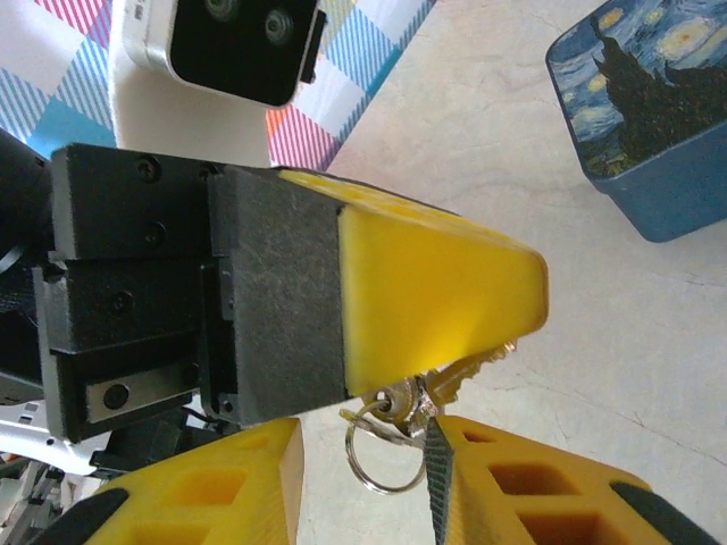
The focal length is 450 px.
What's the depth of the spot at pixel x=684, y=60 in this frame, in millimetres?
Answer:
Roughly 210 millimetres.
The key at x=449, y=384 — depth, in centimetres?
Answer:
Around 10.0 centimetres.
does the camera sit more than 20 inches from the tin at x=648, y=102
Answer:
no
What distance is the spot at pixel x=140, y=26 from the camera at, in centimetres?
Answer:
10.8 centimetres, roughly.
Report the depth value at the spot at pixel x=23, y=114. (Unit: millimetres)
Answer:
Roughly 556 millimetres.
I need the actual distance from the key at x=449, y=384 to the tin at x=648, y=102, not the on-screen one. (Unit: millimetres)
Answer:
199 millimetres or so.
